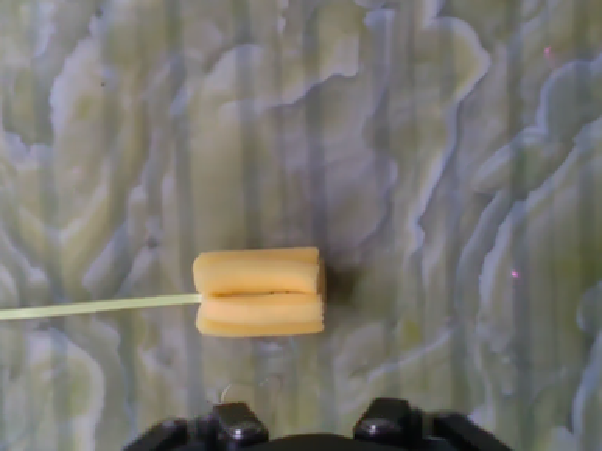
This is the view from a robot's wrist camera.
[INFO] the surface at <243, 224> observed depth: 41.7 centimetres
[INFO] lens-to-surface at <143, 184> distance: 41.6 centimetres
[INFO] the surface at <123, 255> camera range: 42.0 centimetres
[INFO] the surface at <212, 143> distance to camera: 41.4 centimetres
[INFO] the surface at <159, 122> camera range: 41.3 centimetres
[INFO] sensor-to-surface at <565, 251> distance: 41.3 centimetres
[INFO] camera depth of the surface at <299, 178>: 41.4 centimetres
